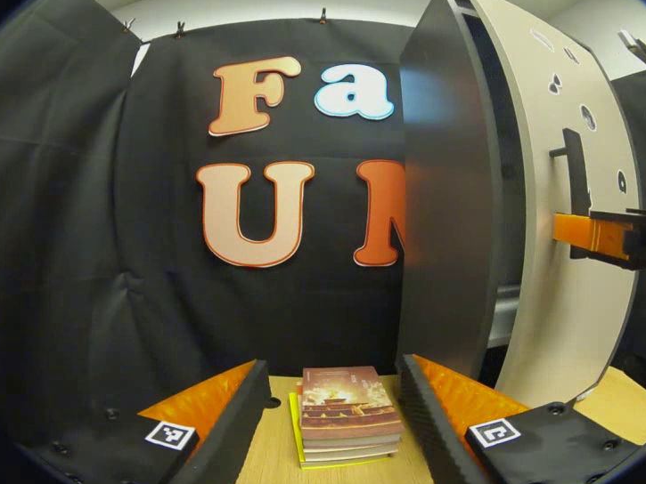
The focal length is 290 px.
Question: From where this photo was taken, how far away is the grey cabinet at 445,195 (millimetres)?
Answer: 441

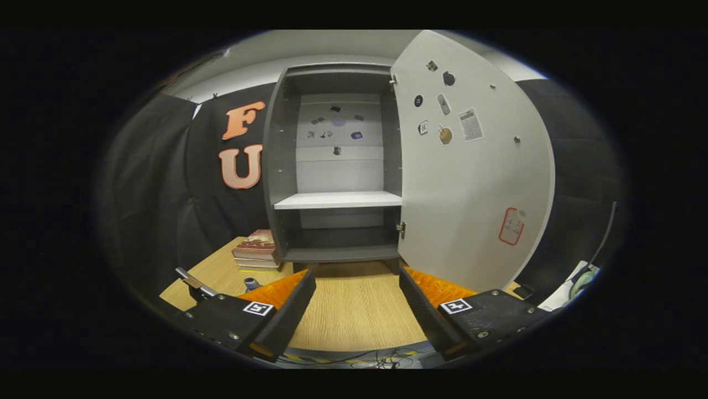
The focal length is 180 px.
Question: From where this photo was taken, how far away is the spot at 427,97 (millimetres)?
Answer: 277

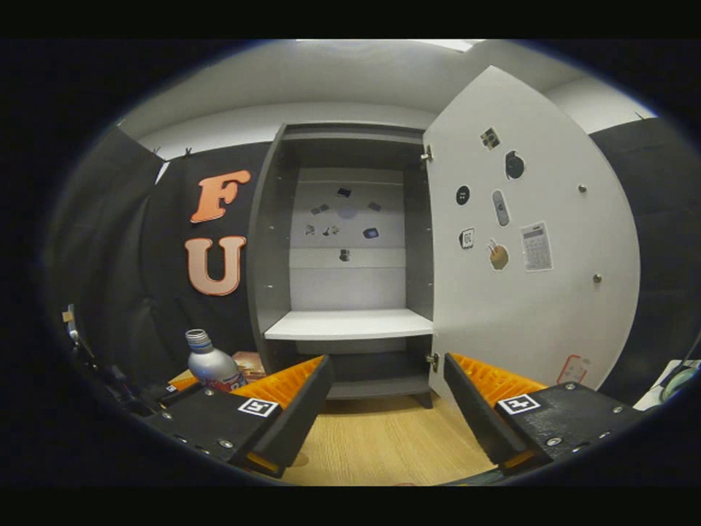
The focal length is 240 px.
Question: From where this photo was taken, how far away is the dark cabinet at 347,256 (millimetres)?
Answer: 759

